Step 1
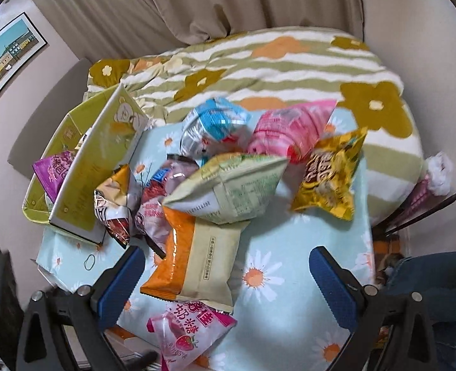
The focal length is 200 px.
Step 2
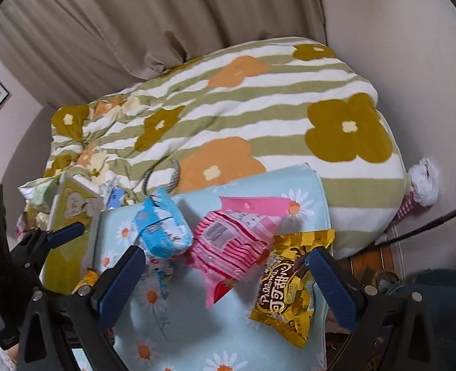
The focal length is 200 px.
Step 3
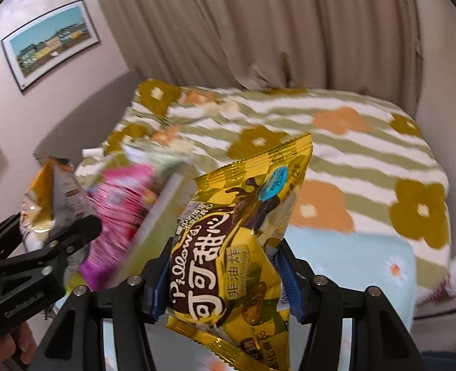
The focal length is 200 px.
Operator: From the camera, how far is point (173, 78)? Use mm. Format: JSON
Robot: {"result_mm": 1377}
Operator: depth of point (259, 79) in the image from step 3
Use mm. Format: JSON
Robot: {"result_mm": 1101}
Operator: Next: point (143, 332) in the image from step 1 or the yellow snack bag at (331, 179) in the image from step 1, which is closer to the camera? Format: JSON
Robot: {"result": "yellow snack bag at (331, 179) in the image from step 1"}
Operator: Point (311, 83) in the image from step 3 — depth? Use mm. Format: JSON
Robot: {"result_mm": 1047}
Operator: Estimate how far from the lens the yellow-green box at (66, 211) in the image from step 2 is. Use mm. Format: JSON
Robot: {"result_mm": 262}
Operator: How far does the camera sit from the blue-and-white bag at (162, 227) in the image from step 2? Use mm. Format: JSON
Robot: {"result_mm": 205}
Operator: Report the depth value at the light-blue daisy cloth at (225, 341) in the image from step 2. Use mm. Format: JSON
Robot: {"result_mm": 186}
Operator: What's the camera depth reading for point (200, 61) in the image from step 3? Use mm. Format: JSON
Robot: {"result_mm": 1217}
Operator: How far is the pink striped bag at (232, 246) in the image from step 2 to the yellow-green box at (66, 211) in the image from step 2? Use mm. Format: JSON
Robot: {"result_mm": 311}
